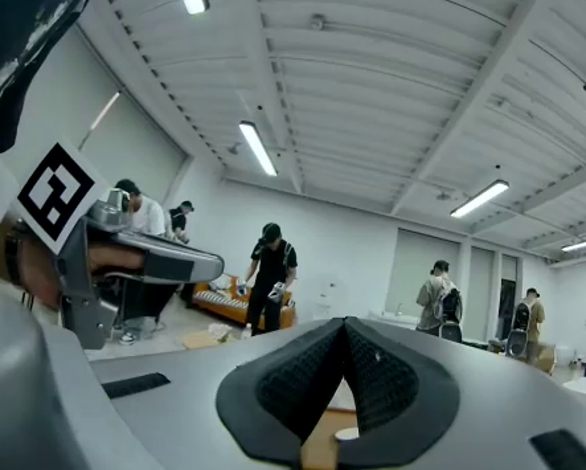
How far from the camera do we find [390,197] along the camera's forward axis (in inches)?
129.63

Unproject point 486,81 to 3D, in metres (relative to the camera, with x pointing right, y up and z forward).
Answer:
(1.261, 1.083, 0.733)

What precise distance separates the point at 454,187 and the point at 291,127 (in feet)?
8.18

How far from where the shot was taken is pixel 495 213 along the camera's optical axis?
234.4 cm

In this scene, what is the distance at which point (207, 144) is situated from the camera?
373.0cm

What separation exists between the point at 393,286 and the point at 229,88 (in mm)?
4066

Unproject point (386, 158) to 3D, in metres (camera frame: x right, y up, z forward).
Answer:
(1.206, 1.024, 2.319)

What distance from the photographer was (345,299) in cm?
348.4

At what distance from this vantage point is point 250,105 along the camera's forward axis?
2.29 metres

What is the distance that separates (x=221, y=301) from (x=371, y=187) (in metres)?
3.17

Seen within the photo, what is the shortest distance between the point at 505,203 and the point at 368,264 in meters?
2.64

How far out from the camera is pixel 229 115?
8.676ft

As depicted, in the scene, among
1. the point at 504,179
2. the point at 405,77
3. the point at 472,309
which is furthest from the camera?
the point at 472,309

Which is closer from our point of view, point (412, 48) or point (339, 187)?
point (412, 48)

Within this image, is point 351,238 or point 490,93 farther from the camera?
point 351,238

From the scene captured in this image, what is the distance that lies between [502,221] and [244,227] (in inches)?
191.72

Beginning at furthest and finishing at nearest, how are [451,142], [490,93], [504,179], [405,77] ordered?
1. [504,179]
2. [451,142]
3. [405,77]
4. [490,93]

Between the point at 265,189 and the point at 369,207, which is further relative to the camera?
the point at 265,189

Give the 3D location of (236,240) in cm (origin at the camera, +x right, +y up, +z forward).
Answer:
(-115.4, -11.1, 413.8)

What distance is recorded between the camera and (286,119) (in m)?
2.33

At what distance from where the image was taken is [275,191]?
4256 millimetres

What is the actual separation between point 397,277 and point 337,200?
1909 millimetres

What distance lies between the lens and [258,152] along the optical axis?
2.62 meters
